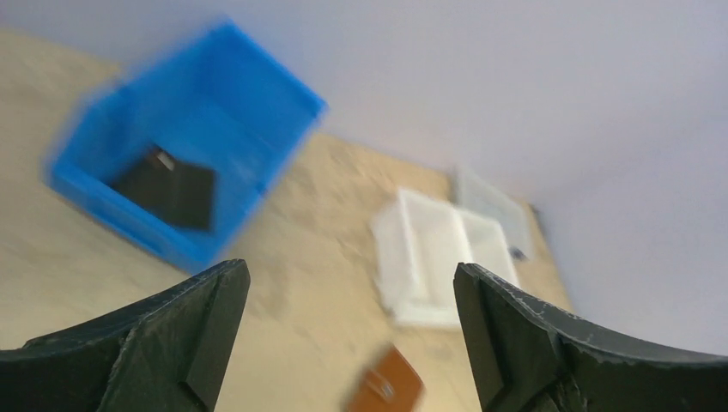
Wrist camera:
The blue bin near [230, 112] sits 49.4 cm from the camera.
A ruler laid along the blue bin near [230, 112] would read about 25.0 cm.
